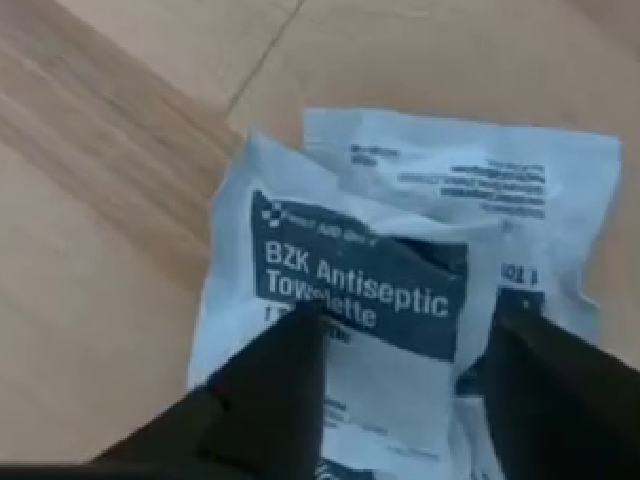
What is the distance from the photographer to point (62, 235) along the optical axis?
0.117 m

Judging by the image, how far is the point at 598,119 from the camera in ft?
0.354

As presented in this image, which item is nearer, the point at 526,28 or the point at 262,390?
the point at 262,390

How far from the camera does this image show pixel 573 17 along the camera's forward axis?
0.344ft

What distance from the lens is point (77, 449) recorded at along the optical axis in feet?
0.410

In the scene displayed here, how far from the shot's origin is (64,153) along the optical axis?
114 mm

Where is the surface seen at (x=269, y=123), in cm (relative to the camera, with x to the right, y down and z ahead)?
(-0.8, -1.9, 11.1)

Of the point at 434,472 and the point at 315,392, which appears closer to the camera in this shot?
the point at 315,392

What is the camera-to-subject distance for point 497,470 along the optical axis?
0.357 feet

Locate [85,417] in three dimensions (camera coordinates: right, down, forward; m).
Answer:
(-0.042, 0.031, 0.124)

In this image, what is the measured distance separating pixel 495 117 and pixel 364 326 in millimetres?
39

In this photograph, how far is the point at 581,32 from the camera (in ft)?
0.345

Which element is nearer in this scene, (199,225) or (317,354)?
(317,354)

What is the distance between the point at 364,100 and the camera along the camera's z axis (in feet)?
0.359

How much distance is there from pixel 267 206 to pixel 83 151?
0.111 ft

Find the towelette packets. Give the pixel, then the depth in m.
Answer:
(381, 280), 0.103 m

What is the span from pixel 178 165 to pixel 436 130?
0.140 ft

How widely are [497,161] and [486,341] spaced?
0.089 ft
